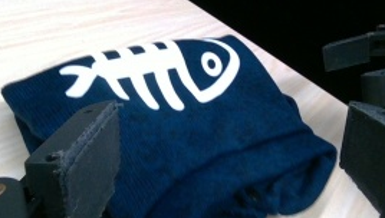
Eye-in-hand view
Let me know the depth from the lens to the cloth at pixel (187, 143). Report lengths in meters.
approximately 0.19 meters

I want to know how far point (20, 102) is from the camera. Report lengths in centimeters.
approximately 19 centimeters

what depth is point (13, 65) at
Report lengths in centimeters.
approximately 26 centimeters

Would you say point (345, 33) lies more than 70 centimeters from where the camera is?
yes

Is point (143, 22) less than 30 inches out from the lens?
yes

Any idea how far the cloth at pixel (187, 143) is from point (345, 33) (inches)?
approximately 43 inches

